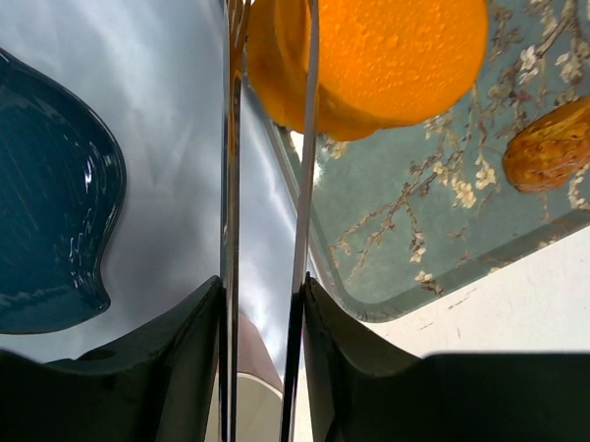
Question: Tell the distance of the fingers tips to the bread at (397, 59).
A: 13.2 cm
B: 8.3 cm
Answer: A: 13.2 cm

